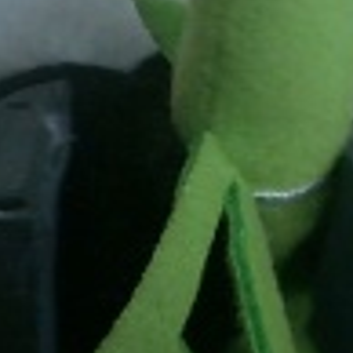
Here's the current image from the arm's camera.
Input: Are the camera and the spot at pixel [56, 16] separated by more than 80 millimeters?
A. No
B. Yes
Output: B
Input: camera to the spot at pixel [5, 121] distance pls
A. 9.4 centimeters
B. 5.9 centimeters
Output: A
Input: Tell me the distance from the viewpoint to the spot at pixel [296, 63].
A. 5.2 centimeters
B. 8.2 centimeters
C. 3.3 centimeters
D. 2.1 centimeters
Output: B
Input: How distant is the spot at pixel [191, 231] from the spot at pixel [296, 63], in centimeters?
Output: 2.1 centimeters
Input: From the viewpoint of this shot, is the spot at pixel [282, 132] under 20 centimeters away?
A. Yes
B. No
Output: A
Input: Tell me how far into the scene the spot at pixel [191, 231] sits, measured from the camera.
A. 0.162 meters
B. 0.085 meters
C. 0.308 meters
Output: B
